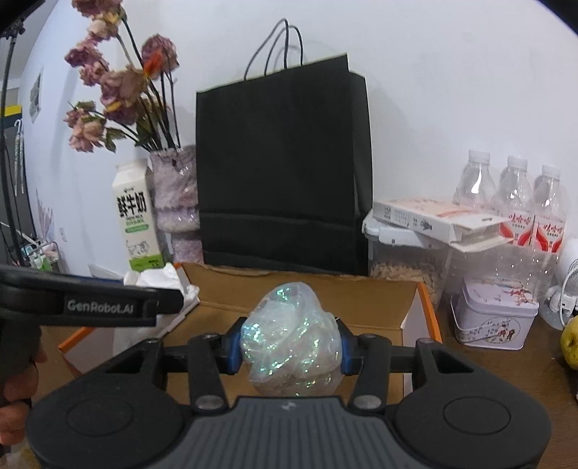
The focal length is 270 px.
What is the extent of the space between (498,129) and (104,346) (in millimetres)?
567

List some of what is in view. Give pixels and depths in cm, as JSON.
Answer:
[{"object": "flat carton", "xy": [434, 220], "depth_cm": 23.7}, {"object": "tin", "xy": [495, 314], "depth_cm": 23.2}, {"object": "crumpled iridescent plastic wrap ball", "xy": [293, 339], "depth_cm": 10.3}, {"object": "box", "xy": [361, 292], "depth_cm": 30.1}]

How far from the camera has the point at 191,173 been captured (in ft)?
1.316

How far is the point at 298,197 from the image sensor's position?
0.324 m

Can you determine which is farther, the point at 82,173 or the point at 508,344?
the point at 82,173

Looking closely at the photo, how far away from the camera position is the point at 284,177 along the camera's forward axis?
1.062 ft

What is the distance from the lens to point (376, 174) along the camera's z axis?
0.373 metres

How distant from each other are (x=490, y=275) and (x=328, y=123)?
0.287 metres

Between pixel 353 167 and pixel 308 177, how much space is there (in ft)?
0.189

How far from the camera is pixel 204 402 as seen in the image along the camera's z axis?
0.055 metres

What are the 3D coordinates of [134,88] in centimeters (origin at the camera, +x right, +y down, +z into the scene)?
(-23.2, -25.7, 29.0)

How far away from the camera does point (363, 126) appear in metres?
0.297

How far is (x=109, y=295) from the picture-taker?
0.115 m

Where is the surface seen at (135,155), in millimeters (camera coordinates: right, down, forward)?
(-421, -286, 604)

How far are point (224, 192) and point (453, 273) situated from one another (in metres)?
0.337

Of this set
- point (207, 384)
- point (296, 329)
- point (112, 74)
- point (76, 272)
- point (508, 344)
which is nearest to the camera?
point (207, 384)

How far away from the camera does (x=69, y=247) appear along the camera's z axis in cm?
112.0

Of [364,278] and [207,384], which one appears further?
[364,278]
